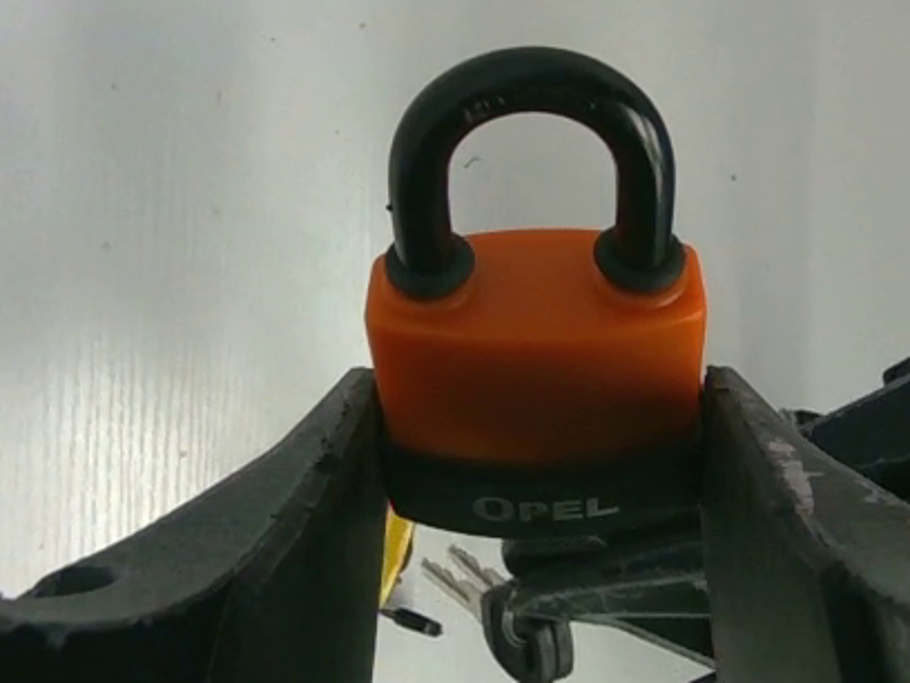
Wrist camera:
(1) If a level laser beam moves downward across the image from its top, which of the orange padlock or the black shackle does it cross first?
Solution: the black shackle
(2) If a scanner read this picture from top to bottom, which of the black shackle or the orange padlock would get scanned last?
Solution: the orange padlock
